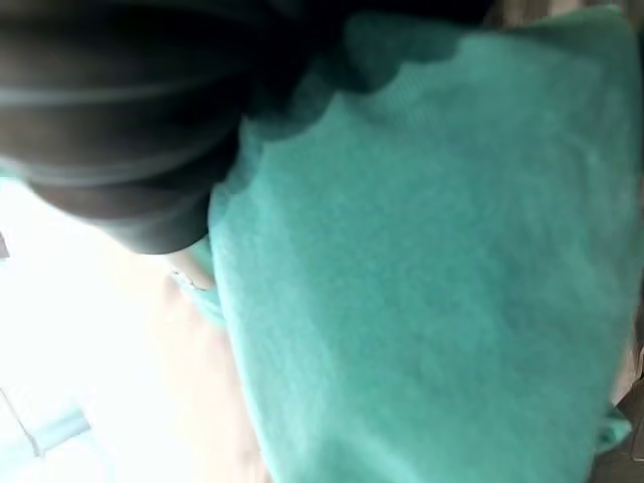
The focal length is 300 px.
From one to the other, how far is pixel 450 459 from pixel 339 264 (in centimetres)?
6.5

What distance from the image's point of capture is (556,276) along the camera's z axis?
2.99 inches

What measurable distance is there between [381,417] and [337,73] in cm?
9.1

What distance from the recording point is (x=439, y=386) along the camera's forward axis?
82 millimetres

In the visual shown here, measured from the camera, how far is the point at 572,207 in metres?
0.072

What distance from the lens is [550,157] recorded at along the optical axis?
71 millimetres

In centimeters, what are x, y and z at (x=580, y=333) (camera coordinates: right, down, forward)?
(6.8, 2.1, 7.8)

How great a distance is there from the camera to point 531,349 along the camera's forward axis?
78mm

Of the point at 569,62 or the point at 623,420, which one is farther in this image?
the point at 623,420

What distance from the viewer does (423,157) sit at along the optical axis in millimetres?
75

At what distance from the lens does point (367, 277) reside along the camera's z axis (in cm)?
8.2

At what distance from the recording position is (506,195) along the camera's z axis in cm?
7.4

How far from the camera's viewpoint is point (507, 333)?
78mm

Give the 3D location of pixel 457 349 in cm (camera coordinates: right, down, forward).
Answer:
(3.8, 2.6, 8.1)

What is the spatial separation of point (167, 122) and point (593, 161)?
9.7cm

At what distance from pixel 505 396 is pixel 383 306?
0.039m

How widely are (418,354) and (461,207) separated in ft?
0.133

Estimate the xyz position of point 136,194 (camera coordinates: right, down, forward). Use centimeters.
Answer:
(-4.6, -1.5, 7.9)

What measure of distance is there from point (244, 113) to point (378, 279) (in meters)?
0.055
